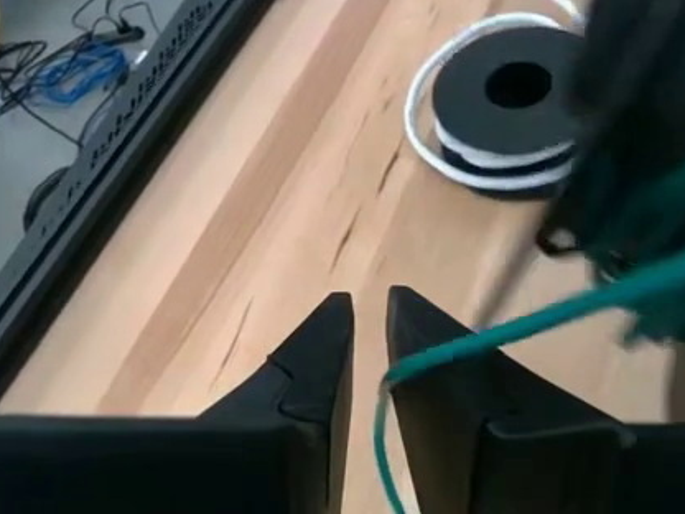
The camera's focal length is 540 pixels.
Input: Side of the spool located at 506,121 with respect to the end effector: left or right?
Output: Right, no doubt.
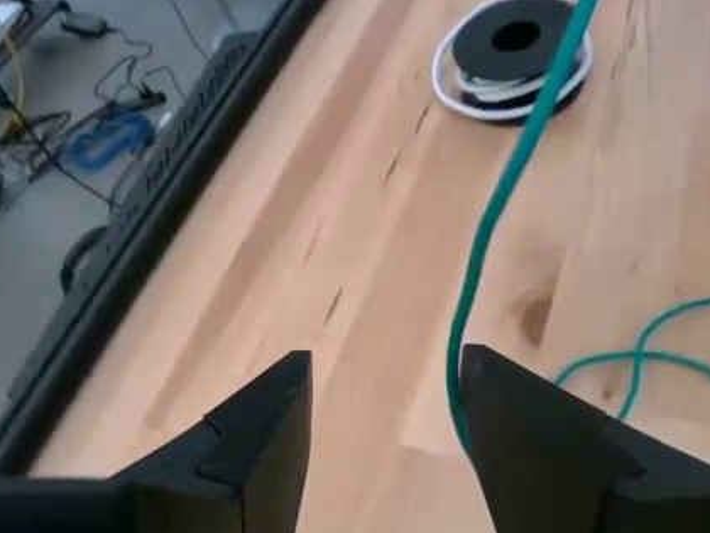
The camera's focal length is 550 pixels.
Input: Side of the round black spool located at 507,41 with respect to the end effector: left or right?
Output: Right, no doubt.
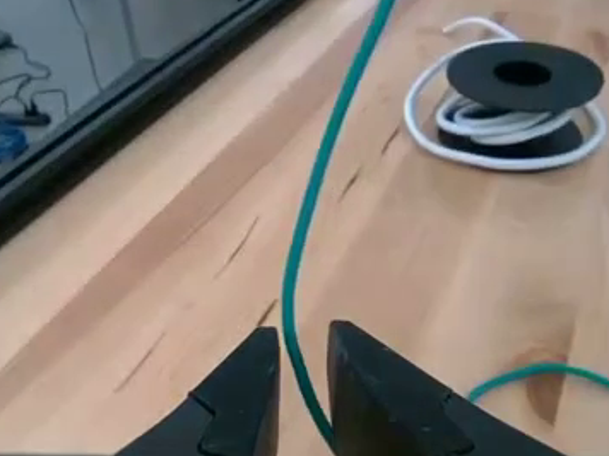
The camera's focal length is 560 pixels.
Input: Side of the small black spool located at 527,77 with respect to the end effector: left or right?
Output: Right, no doubt.
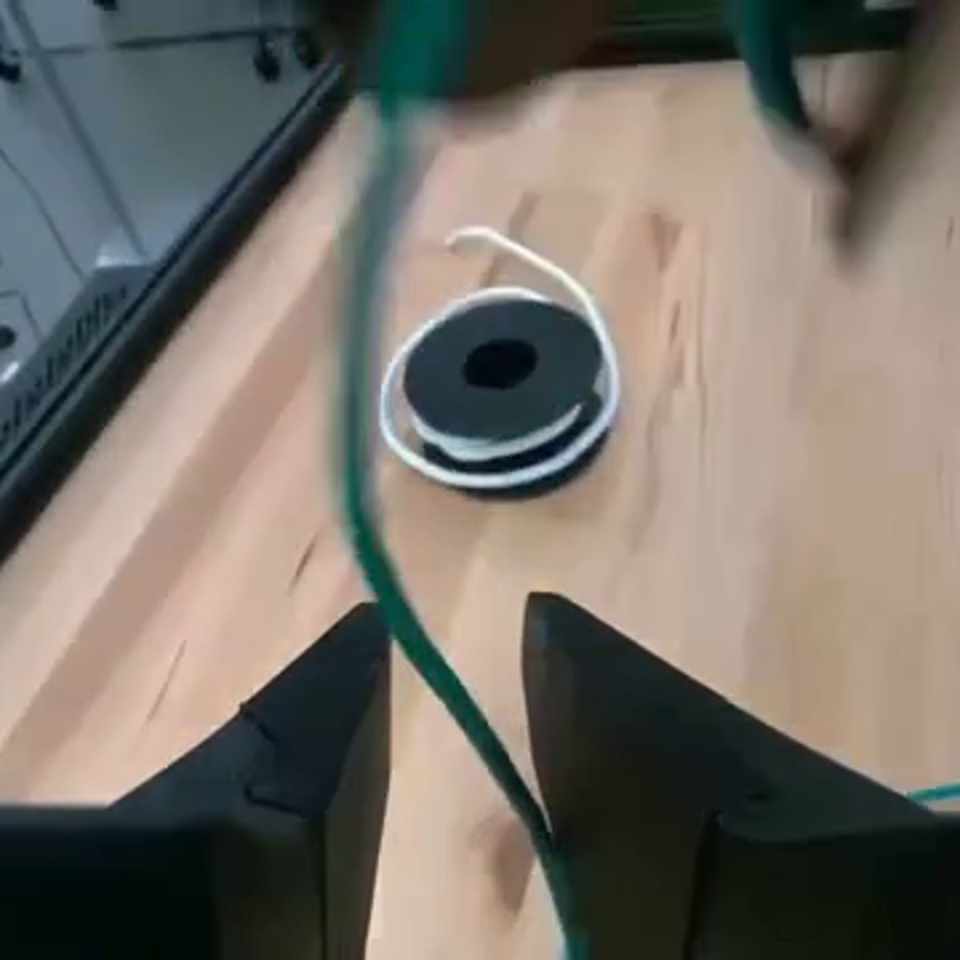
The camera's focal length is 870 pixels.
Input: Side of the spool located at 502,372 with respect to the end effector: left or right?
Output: Right, no doubt.
